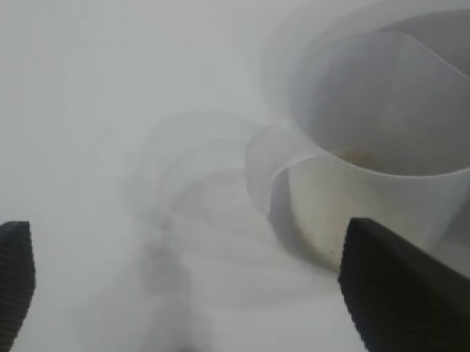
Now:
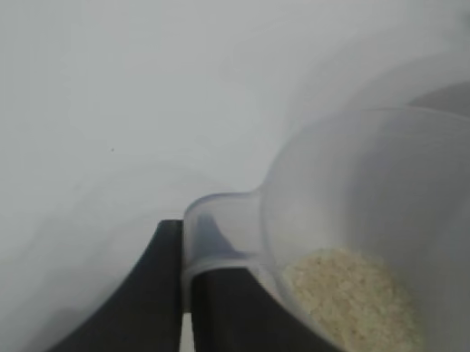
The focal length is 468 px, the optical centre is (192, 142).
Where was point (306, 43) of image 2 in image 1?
[275, 5]
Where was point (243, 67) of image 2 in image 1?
[226, 30]
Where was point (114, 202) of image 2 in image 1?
[137, 138]
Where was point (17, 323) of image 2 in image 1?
[80, 221]
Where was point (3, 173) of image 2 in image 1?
[50, 128]
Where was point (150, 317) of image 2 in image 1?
on the gripper
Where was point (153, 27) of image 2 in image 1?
[150, 7]
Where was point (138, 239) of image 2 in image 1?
[158, 160]
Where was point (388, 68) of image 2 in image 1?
[341, 18]
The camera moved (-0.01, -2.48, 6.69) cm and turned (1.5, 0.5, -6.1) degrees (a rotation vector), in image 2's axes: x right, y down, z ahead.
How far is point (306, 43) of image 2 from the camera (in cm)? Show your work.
Match in image 1: (275, 5)
Lens distortion: small
With the camera's turn undone = (275, 5) rotated by (-1.5, -0.5, 6.1) degrees = (284, 28)
Shift in x = 284 - 306 = -22 px
Pixels from centre = 284 - 192 = 92 px
Depth = (focal length * move right - pixels from centre * move ahead) / shift = (468 * (-0.01) - 92 * 6.69) / (-22) = (-4.68 - 615.48) / (-22) = -620.16 / (-22) = 28.2 cm
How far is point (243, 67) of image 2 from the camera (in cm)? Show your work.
Match in image 1: (226, 30)
Lens distortion: small
With the camera's turn undone = (226, 30) rotated by (-1.5, -0.5, 6.1) degrees = (233, 47)
Shift in y = 47 - 67 = -20 px
Pixels from centre = 47 - 142 = -95 px
Depth = (focal length * move down - pixels from centre * move ahead) / shift = (468 * (-2.48) - (-95) * 6.69) / (-20) = (-1160.64 - (-635.55)) / (-20) = -525.09 / (-20) = 26.3 cm
